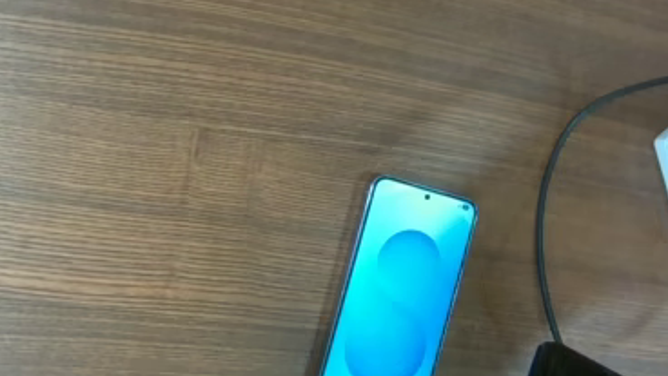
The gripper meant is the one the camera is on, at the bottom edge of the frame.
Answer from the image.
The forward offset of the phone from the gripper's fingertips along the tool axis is 20 cm.
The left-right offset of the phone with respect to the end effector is 9 cm right.
